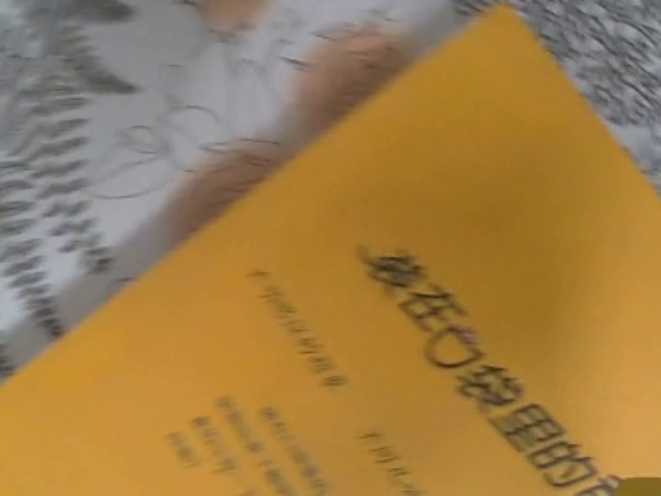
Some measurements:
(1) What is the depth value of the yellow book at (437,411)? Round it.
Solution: 15 centimeters from the camera.
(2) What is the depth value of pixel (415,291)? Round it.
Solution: 15 centimeters from the camera.
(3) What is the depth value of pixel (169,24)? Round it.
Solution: 18 centimeters from the camera.
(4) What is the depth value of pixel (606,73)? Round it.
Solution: 16 centimeters from the camera.
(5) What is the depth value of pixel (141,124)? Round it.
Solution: 18 centimeters from the camera.
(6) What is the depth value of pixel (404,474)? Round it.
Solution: 15 centimeters from the camera.
